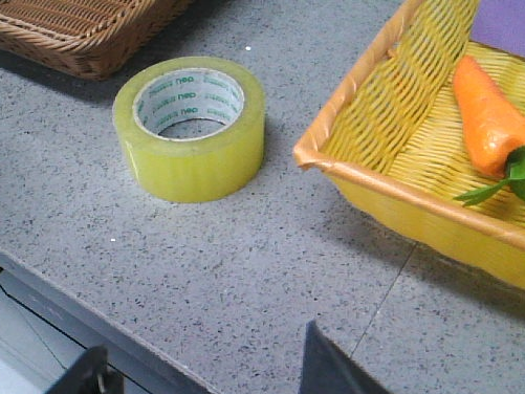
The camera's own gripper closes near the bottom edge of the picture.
side shift to align with the brown basket at (83, 39): Left 9.5 centimetres
the tape distance (gripper tips): 25.3 centimetres
the yellow basket at (386, 135) horizontal side vs hand: Right
L/R of the carrot at (500, 136) w.r.t. gripper: Right
